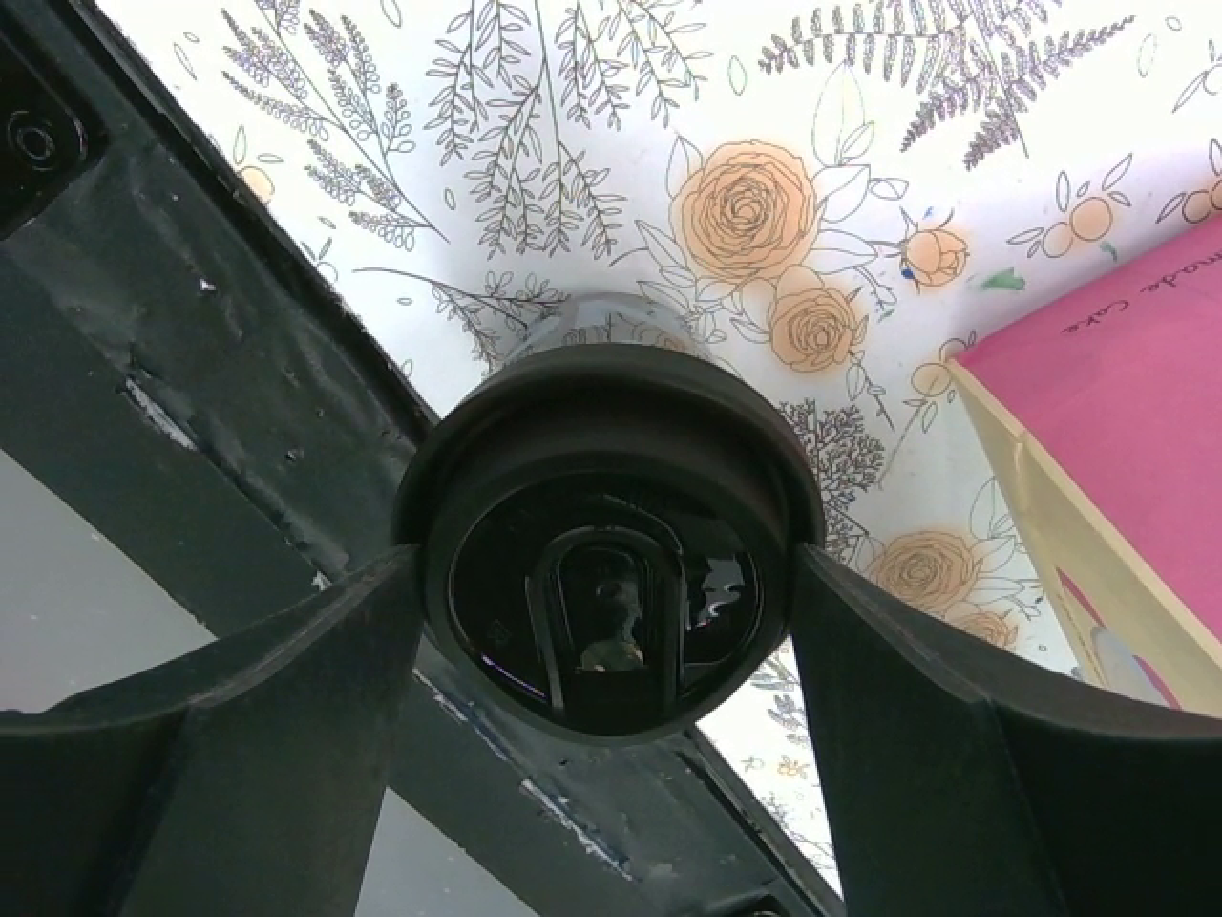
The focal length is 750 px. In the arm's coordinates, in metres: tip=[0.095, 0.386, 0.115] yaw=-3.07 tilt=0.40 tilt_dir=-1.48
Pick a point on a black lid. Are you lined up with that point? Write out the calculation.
Black lid: pixel (608, 499)
Spot straight below the gripper: (604, 563)
Error right in the image: about 0.001 m
Error up in the image: about 0.019 m
Image right, in the arm's axes = (cos(yaw), sin(yaw)) = (cos(-3.07), sin(-3.07)) = (-0.997, -0.072)
Image up, in the arm's axes = (-sin(yaw), cos(yaw)) = (0.072, -0.997)
Move = error right * image right + error up * image up = 0.001 * (-0.997, -0.072) + 0.019 * (0.072, -0.997) = (0.000, -0.019) m
Goal = tip + move = (0.095, 0.386) + (0.000, -0.019) = (0.095, 0.367) m
Length of the move = sqrt(0.000^2 + (-0.019)^2) = 0.019 m
Lined up (within 0.02 m)? 0.019 < 0.02, so yes
